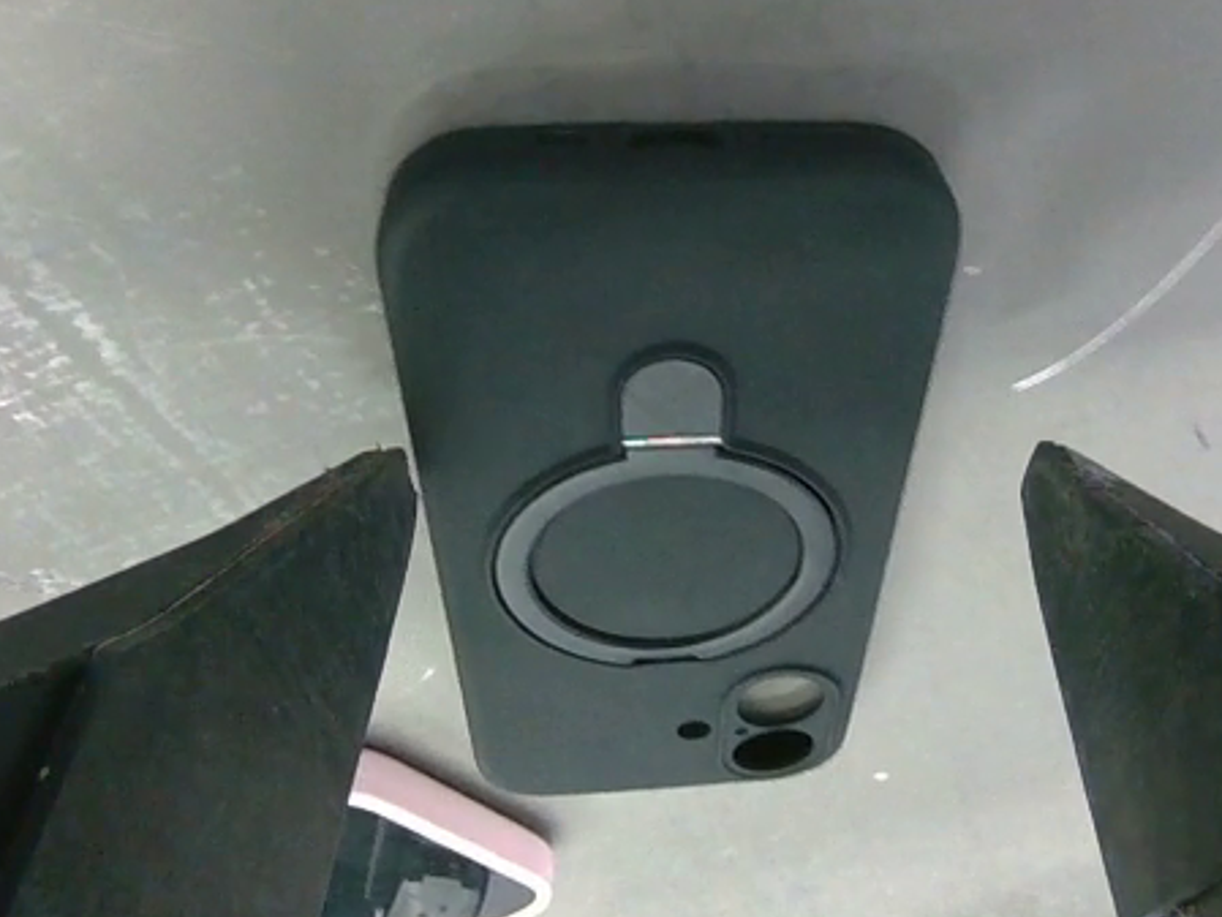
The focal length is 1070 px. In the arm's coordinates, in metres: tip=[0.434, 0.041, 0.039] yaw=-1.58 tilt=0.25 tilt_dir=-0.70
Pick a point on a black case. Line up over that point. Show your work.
Black case: at (665, 333)
Where the gripper would land: (702, 424)
Error right in the image ≈ -0.005 m
Error up in the image ≈ 0.018 m
Image right, in the arm's axes = (cos(yaw), sin(yaw)) = (cos(-1.58), sin(-1.58)) = (-0.009, -1.000)
Image up, in the arm's axes = (-sin(yaw), cos(yaw)) = (1.000, -0.009)
Move = error right × image right + error up × image up = -0.005 × (-0.009, -1.000) + 0.018 × (1.000, -0.009) = (0.018, 0.005) m
Goal = tip + move = (0.434, 0.041) + (0.018, 0.005) = (0.452, 0.046) m
Distance to move = √(0.018² + 0.005²) = 0.019 m
Lined up before the move (within 0.02 m)? 0.019 < 0.02, so yes
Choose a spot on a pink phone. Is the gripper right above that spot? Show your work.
Pink phone: at (434, 874)
Where the gripper would land: (702, 424)
Error right in the image ≈ -0.063 m
Error up in the image ≈ -0.134 m
Image right, in the arm's axes = (cos(yaw), sin(yaw)) = (cos(-1.58), sin(-1.58)) = (-0.009, -1.000)
Image up, in the arm's axes = (-sin(yaw), cos(yaw)) = (1.000, -0.009)
Move = error right × image right + error up × image up = -0.063 × (-0.009, -1.000) + (-0.134) × (1.000, -0.009) = (-0.133, 0.064) m
Goal = tip + move = (0.434, 0.041) + (-0.133, 0.064) = (0.301, 0.105) m
Distance to move = √((-0.133)² + 0.064²) = 0.148 m
Lined up (within 0.02 m)? 0.148 ≥ 0.02, so no
